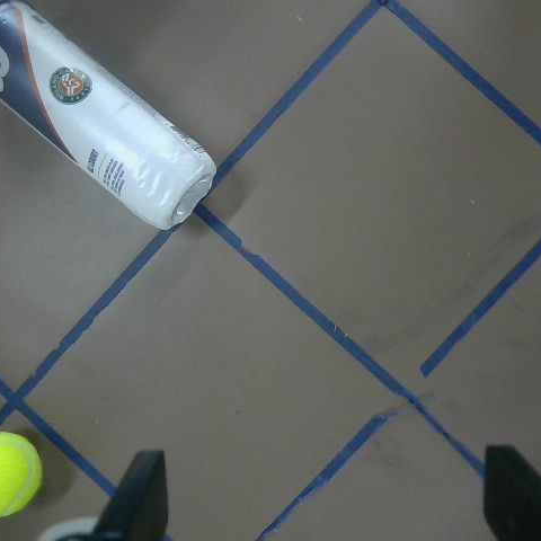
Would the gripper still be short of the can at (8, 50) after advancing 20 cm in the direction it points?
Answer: yes
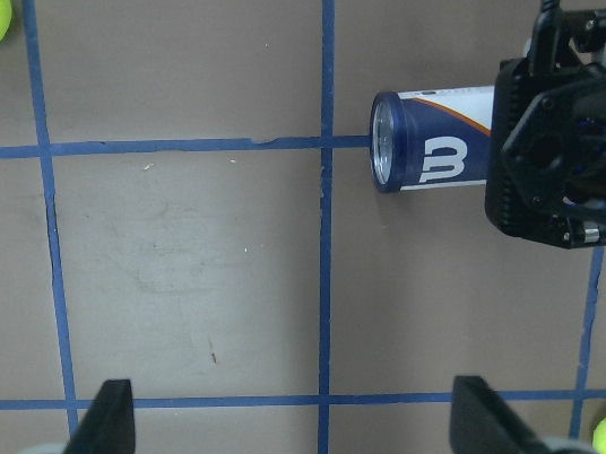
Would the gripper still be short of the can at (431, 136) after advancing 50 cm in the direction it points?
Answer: no
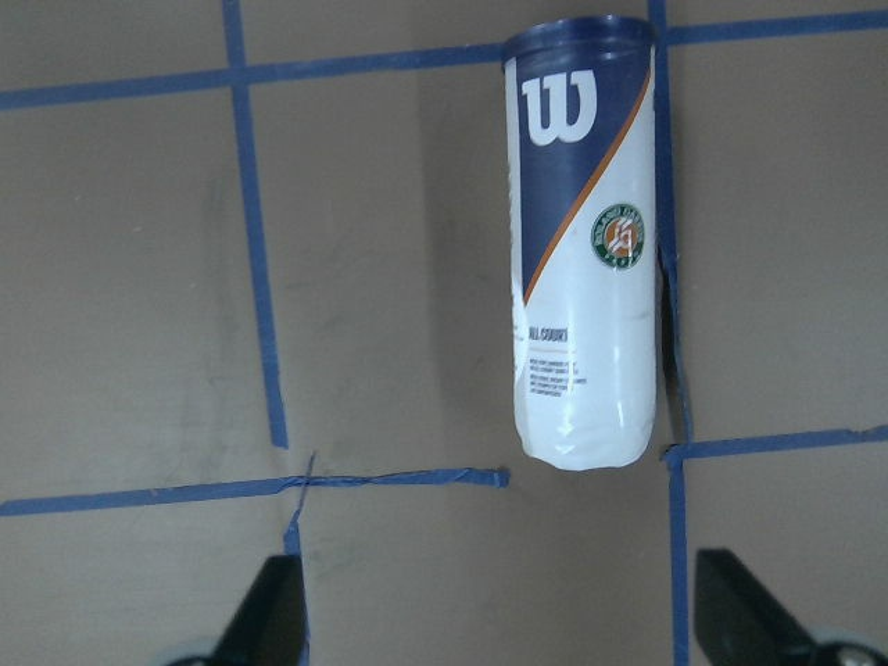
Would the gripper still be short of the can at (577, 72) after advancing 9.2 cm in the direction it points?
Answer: yes
